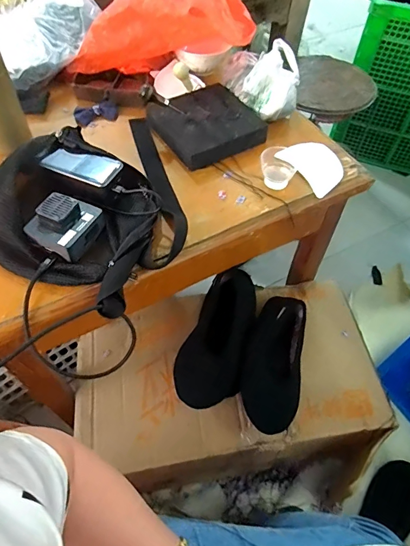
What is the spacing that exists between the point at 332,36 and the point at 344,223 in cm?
139.9

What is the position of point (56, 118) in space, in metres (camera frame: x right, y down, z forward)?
(-0.258, -0.267, 0.666)

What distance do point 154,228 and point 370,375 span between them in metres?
0.493

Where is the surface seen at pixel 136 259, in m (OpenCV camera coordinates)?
(-0.086, -0.017, 0.482)

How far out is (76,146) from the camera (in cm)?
54.3

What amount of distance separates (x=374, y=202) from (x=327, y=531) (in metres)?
1.092

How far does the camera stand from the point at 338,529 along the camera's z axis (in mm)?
493

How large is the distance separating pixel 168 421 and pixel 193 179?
409 mm

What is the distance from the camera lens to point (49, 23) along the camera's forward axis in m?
0.692

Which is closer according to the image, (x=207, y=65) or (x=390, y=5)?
(x=207, y=65)

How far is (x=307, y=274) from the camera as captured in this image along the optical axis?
0.814 meters

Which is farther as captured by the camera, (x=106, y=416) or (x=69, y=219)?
(x=106, y=416)

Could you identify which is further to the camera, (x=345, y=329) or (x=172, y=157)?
(x=345, y=329)

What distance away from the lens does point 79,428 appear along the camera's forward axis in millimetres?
656

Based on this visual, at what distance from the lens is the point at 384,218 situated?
130.0cm

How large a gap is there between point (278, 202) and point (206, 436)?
0.414 metres

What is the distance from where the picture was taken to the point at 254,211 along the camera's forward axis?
552 millimetres

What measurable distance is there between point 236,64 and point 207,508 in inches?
35.10

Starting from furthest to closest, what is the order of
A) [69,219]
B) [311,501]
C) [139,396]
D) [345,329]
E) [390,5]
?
[390,5], [311,501], [345,329], [139,396], [69,219]

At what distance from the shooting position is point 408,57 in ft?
3.909

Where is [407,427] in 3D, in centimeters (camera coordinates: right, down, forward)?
(49.8, 38.0, 94.6)

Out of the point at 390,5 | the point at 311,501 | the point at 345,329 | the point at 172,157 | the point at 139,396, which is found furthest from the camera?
the point at 390,5

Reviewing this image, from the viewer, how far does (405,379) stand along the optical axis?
3.156 feet
